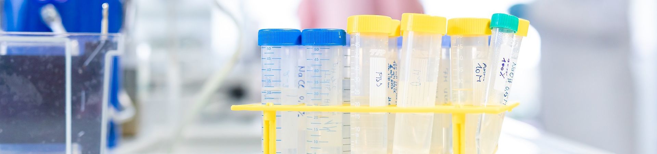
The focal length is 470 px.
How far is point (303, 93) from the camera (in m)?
0.40
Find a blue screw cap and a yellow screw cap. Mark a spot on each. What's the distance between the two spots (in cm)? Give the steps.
Blue screw cap: pixel (323, 37), depth ≈ 37.6 cm
Yellow screw cap: pixel (423, 23), depth ≈ 36.2 cm
Difference in the image plane ≈ 7.7 cm
Depth difference = 37.6 - 36.2 = 1.4 cm
Distance = √(difference in the image plane² + depth difference²) = √(7.7² + 1.4²) = 7.8 cm
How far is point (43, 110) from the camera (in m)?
0.41
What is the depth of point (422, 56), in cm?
37.3
